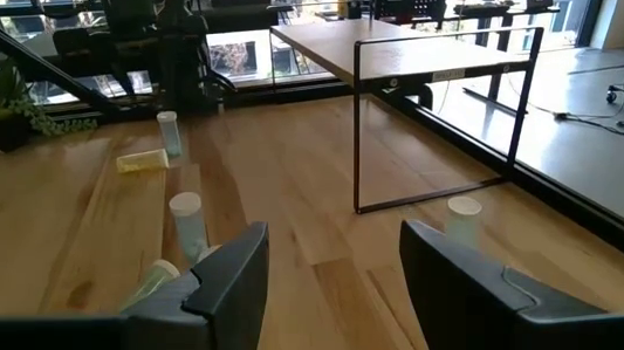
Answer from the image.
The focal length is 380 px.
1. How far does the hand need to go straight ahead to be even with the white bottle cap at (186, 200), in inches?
8.2
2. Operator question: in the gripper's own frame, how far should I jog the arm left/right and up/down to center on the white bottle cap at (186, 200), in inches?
left by 4.6; down by 3.5
